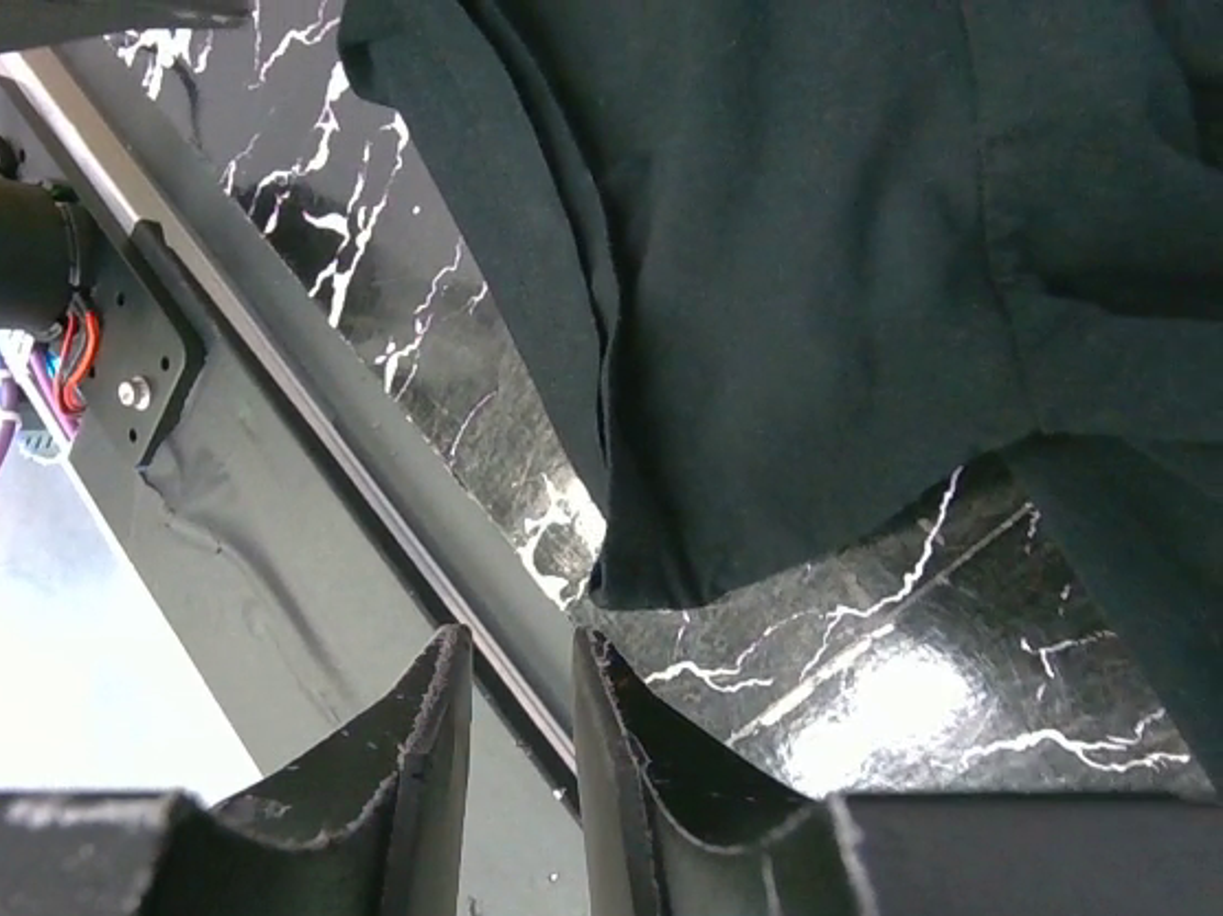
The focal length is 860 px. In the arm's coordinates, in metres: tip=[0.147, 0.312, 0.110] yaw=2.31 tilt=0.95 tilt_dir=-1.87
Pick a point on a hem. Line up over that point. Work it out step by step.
Hem: pixel (784, 519)
Where the gripper would land: (730, 583)
Error right in the picture ≈ 0.015 m
Error up in the picture ≈ 0.018 m
Picture right, in the arm's axes = (cos(yaw), sin(yaw)) = (cos(2.31), sin(2.31)) = (-0.674, 0.739)
Picture up, in the arm's axes = (-sin(yaw), cos(yaw)) = (-0.739, -0.674)
Move = error right · picture right + error up · picture up = 0.015 · (-0.674, 0.739) + 0.018 · (-0.739, -0.674) = (-0.023, -0.001) m
New position = tip + move = (0.147, 0.312) + (-0.023, -0.001) = (0.124, 0.311) m
Length of the move = √((-0.023)² + (-0.001)²) = 0.023 m
Lined up before moving (within 0.02 m)? 0.023 ≥ 0.02, so no
